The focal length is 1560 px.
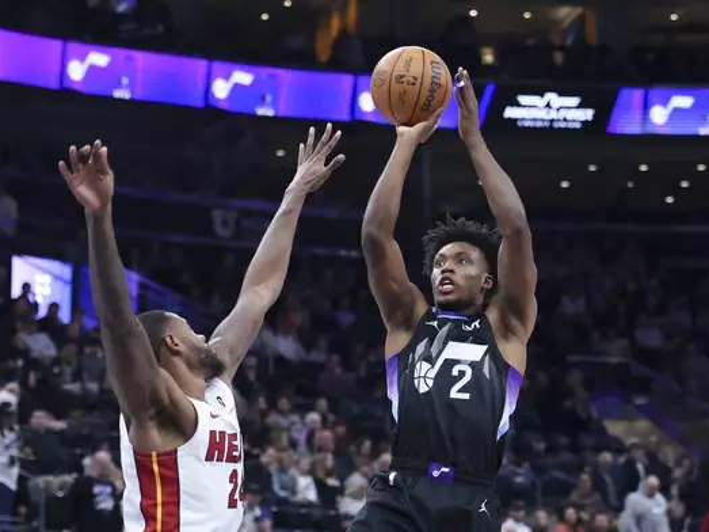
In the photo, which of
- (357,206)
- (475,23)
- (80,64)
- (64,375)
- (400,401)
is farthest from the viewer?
(475,23)

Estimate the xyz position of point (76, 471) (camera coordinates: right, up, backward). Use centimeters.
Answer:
(-234, -173, -1314)

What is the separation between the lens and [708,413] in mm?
21222

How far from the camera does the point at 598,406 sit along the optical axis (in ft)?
68.6

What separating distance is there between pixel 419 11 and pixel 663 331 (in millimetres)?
7379

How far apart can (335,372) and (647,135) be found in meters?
7.47

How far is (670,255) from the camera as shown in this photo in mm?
26943

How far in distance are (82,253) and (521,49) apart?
26.7 ft

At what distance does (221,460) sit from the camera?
538 centimetres

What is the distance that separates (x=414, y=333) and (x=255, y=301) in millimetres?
671

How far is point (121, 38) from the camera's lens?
69.9 ft

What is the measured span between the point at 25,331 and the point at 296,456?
3345 millimetres

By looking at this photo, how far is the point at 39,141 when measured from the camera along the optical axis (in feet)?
78.9

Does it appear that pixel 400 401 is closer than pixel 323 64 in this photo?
Yes

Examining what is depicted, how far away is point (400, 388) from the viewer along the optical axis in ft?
20.1

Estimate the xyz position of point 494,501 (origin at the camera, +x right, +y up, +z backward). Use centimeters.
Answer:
(53, -90, -598)

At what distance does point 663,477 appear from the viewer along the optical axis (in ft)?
56.4

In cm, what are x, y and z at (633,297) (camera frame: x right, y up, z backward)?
(437, -50, -2444)

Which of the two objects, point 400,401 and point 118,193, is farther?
point 118,193

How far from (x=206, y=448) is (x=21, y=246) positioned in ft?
47.7

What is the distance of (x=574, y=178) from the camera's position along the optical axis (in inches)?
1099

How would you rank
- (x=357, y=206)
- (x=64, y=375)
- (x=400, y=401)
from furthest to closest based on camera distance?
1. (x=357, y=206)
2. (x=64, y=375)
3. (x=400, y=401)

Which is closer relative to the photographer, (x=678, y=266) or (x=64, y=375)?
(x=64, y=375)
